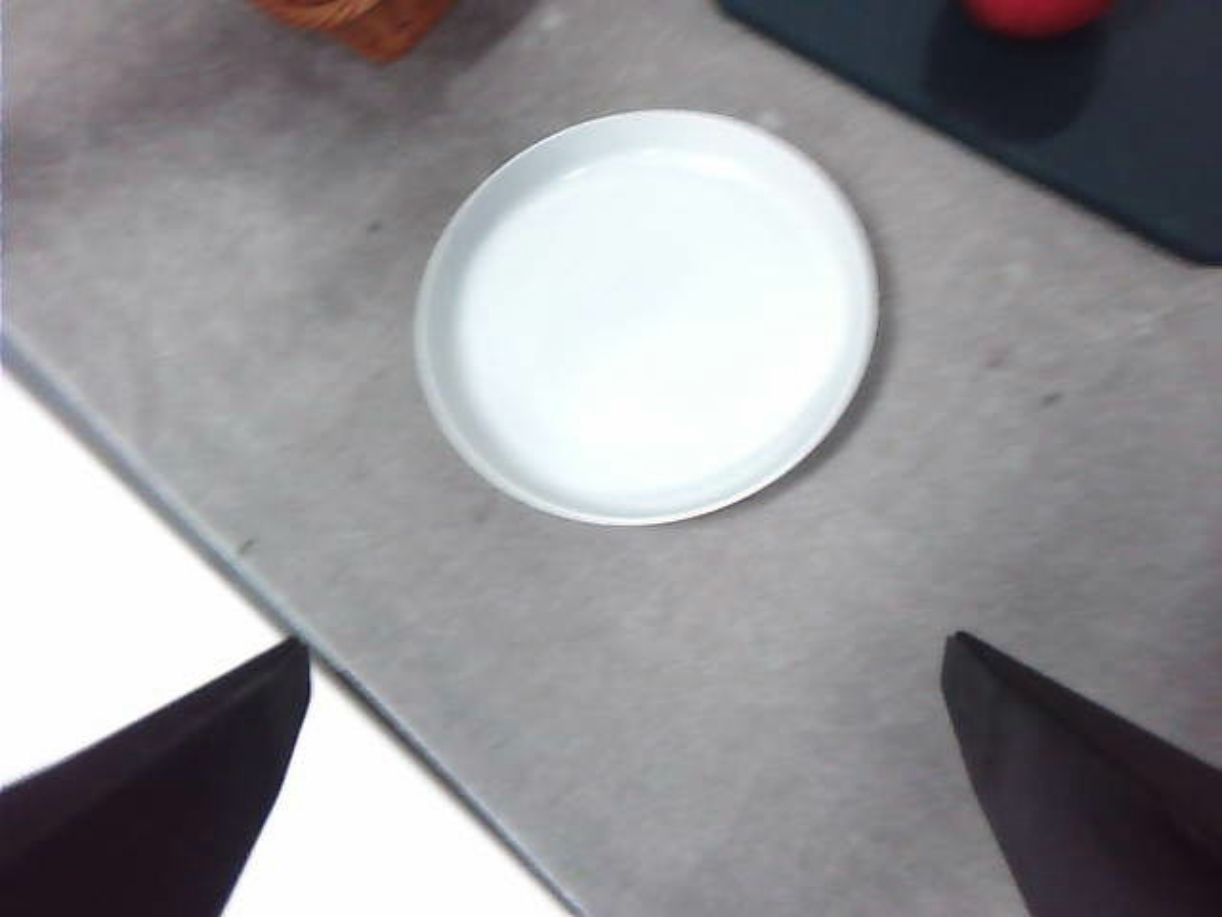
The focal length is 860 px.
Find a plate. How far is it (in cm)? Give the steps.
Position in the image: (646, 306)
Edge pixels: (417, 317), (875, 317)
Span in pixels = 875 − 417 = 458 px
True span ≈ 18.7 cm
Distance from the camera = focal length × true span / span in pixels = 860 × 18.7 / 458 = 35.1 cm
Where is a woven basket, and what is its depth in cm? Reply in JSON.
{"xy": [379, 29], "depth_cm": 40.8}
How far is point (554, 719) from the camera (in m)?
0.323
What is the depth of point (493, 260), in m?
0.381
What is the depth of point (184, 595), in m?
0.364
